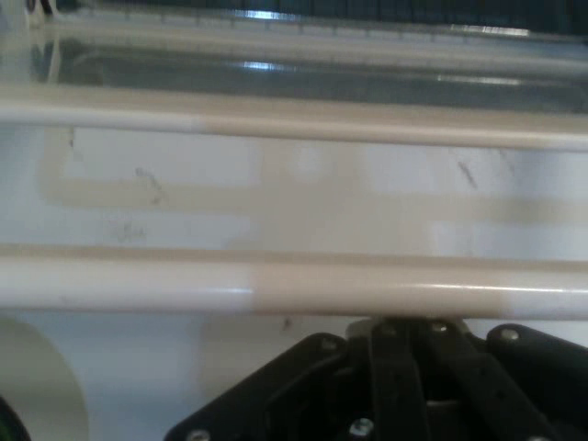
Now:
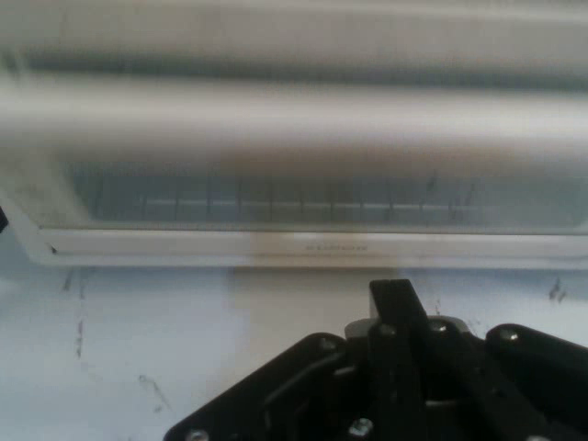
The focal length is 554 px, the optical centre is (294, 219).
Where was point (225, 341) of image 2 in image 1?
[226, 142]
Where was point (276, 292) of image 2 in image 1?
[281, 100]
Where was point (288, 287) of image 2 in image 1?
[295, 95]
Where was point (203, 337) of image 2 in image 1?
[203, 138]
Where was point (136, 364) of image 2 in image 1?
[132, 158]
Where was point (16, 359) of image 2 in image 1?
[6, 146]
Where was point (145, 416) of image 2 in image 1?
[142, 206]
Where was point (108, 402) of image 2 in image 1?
[104, 191]
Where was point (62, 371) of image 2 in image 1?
[54, 160]
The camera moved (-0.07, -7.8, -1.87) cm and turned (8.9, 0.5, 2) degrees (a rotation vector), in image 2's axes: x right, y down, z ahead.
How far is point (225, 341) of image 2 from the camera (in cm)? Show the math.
Same point in image 1: (226, 142)
Lens distortion: small
With the camera's turn undone = (226, 142) rotated by (-8.9, -0.5, -2) degrees = (221, 231)
Parallax in y = 231 - 341 = -110 px
Pixels from centre = 231 - 219 = 12 px
Depth = (focal length * move down - pixels from centre * move ahead) / parallax = (554 * (-7.8) - 12 * (-1.87)) / (-110) = (-4321.2 - (-22.44)) / (-110) = -4298.76 / (-110) = 39.1 cm
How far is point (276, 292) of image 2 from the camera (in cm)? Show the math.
Same point in image 1: (281, 100)
Lens distortion: small
With the camera's turn undone = (281, 100) rotated by (-8.9, -0.5, -2) degrees = (274, 188)
Parallax in y = 188 - 292 = -104 px
Pixels from centre = 188 - 219 = -31 px
Depth = (focal length * move down - pixels from centre * move ahead) / parallax = (554 * (-7.8) - (-31) * (-1.87)) / (-104) = (-4321.2 - 57.97) / (-104) = -4379.17 / (-104) = 42.1 cm
